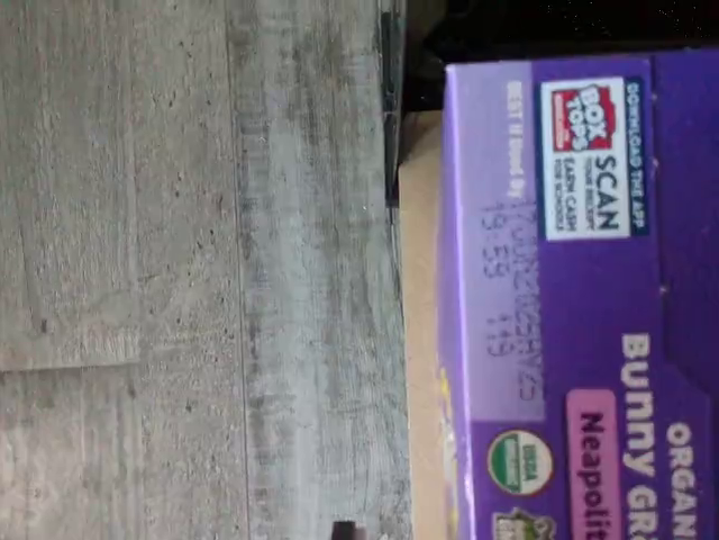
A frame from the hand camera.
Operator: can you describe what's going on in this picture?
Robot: a purple box of organic bunny snacks is on the right, turned so its printing runs sideways. it has a best-by stamp, a box tops label and a usda seal. to the left is a grey, wood-grained surface with visible plank seams.
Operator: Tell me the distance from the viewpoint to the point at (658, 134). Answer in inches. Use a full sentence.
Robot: The camera's distance to the point at (658, 134) comes out to 4.1 inches.
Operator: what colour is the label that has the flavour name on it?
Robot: pink
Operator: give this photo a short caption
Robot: snack box beside grey wood-look planks
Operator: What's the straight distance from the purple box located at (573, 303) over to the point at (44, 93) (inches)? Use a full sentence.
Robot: The actual distance between the purple box located at (573, 303) and the point at (44, 93) is close to 14.6 inches.
